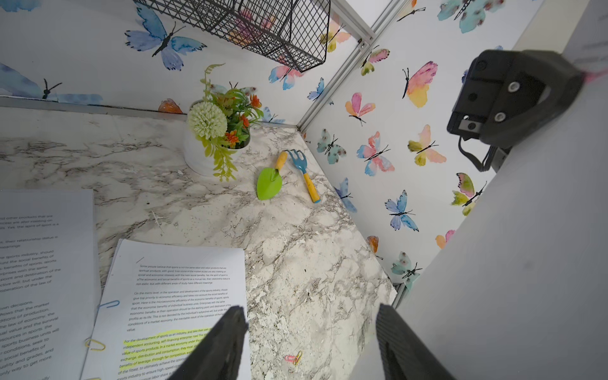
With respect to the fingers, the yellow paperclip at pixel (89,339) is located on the left.
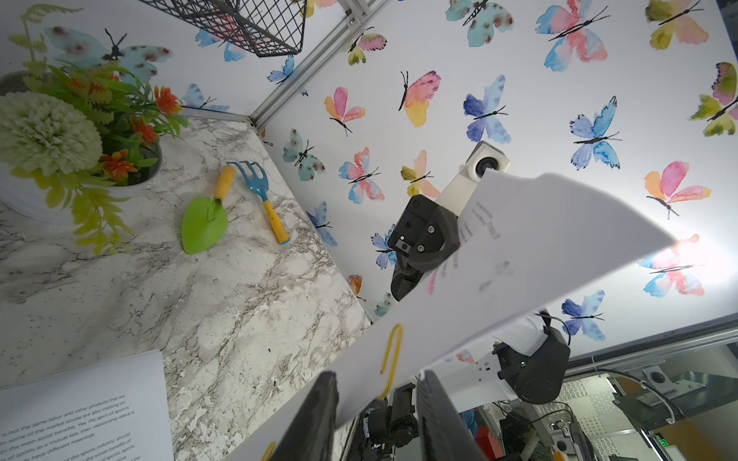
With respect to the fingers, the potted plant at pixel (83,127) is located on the left.
